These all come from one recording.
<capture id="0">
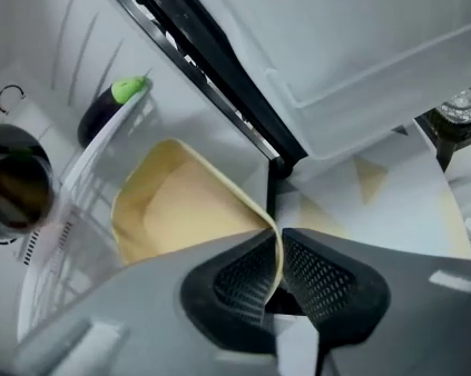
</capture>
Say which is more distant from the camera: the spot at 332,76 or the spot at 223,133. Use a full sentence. Between the spot at 332,76 and the spot at 223,133, the object deeper in the scene is the spot at 223,133.
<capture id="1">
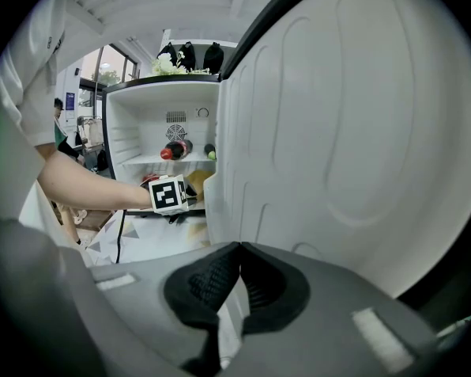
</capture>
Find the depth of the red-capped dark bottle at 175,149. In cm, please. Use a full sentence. The depth at the red-capped dark bottle at 175,149 is 33.6 centimetres.
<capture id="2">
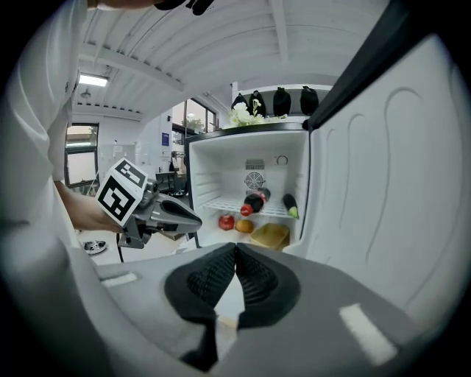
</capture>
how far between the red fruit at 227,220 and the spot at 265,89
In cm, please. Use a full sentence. In the real scene, the red fruit at 227,220 and the spot at 265,89 are separated by 112.3 centimetres, point to point.
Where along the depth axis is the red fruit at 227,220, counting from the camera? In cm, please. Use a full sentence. Looking through the camera, the red fruit at 227,220 is about 53.8 centimetres away.
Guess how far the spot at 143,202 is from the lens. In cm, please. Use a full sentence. The distance between the lens and the spot at 143,202 is 15.0 centimetres.
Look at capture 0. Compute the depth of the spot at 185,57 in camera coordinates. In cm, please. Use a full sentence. The spot at 185,57 has a depth from the camera of 12.7 centimetres.
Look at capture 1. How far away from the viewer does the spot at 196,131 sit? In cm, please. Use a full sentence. Relative to the camera, the spot at 196,131 sits at a depth of 49.4 centimetres.
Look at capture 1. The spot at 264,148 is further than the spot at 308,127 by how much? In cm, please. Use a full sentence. The range offset of the spot at 264,148 beyond the spot at 308,127 is 6.0 centimetres.
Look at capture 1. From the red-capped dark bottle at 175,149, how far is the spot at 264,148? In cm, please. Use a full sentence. In the real scene, the red-capped dark bottle at 175,149 and the spot at 264,148 are separated by 30.4 centimetres, point to point.
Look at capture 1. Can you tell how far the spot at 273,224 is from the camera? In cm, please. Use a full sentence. The z-distance from the camera to the spot at 273,224 is 13.3 centimetres.
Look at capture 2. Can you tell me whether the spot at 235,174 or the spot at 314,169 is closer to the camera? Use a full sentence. Depth-wise, of the spot at 235,174 and the spot at 314,169, the nearer is the spot at 314,169.
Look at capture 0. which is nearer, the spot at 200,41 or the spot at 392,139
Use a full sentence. Between the spot at 392,139 and the spot at 200,41, the nearer to the camera turns out to be the spot at 200,41.
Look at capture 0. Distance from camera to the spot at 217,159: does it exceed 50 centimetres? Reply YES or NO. NO
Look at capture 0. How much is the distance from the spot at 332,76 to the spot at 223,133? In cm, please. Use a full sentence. The actual distance between the spot at 332,76 and the spot at 223,133 is close to 14.1 centimetres.
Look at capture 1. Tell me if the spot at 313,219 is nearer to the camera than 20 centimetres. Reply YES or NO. YES
